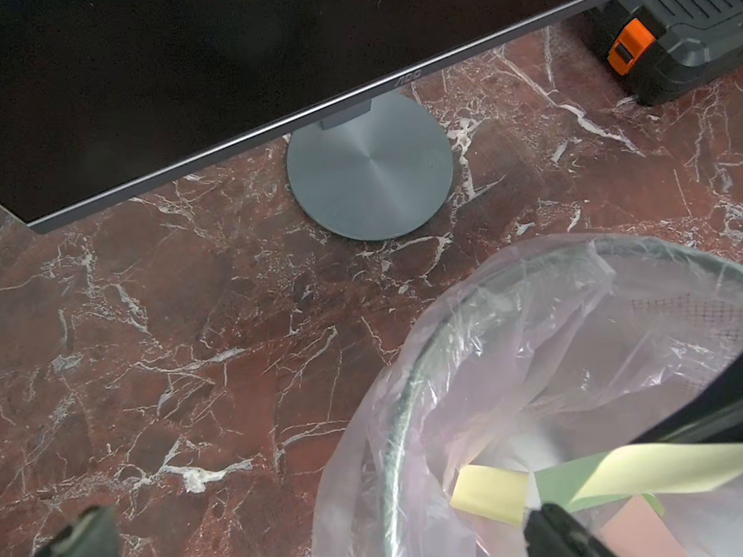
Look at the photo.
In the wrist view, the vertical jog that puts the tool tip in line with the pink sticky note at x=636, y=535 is 16.3 cm down.
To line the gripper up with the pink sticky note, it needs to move 18.8 cm right.
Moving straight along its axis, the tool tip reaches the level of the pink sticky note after 10.6 cm.
